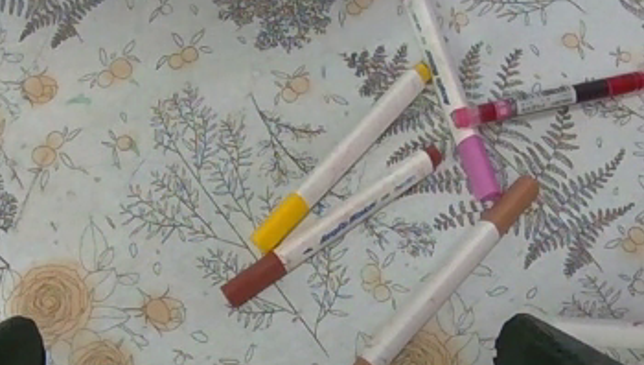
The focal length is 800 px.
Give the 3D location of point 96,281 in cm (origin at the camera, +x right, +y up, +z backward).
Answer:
(-10.9, -4.7, -37.5)

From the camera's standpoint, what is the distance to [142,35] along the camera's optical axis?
1.396 feet

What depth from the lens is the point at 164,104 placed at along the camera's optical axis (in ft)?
1.345

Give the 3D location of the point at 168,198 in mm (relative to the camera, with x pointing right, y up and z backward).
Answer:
(-76, -8, -390)

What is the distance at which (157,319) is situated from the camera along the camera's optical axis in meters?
0.367

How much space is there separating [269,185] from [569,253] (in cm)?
14.5

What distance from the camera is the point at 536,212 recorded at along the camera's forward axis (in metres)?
0.385

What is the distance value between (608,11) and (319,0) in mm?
149

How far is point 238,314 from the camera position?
36.8 cm

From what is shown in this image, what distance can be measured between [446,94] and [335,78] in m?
0.057

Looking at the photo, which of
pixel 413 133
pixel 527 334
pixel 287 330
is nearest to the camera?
pixel 527 334

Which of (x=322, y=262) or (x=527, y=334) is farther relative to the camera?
(x=322, y=262)

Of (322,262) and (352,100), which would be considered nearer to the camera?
(322,262)

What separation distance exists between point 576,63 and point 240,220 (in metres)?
0.187

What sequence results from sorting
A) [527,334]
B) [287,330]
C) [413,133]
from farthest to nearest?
1. [413,133]
2. [287,330]
3. [527,334]

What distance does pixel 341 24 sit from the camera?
0.425m

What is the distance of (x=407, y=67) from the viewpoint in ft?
1.363

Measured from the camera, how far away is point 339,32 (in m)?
0.423

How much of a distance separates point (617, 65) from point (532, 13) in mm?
50

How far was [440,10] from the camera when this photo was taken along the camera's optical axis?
428mm

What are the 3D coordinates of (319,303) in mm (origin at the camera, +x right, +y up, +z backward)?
(-2, -56, -369)

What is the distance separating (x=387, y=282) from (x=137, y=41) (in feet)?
0.606

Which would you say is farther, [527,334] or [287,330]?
[287,330]
